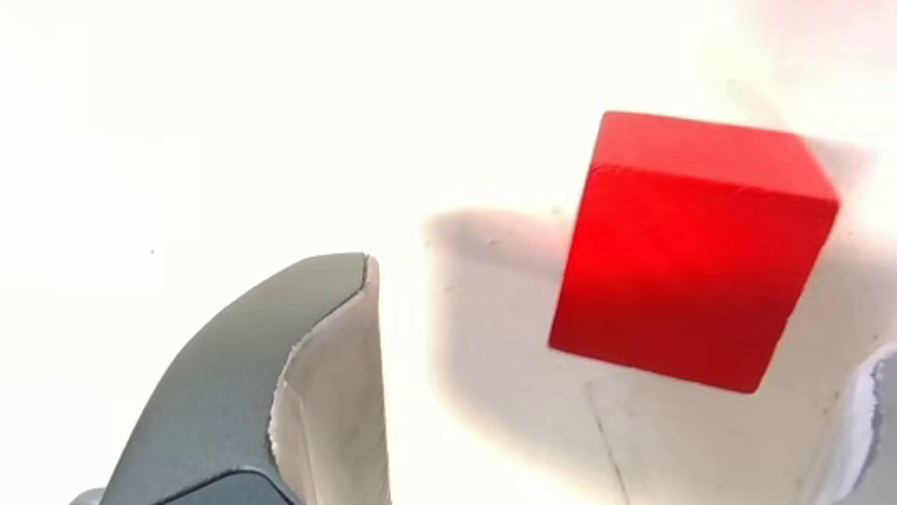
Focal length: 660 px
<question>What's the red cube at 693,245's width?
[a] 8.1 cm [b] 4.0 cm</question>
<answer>[b]</answer>
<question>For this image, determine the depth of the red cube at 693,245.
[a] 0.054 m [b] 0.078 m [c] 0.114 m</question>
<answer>[c]</answer>
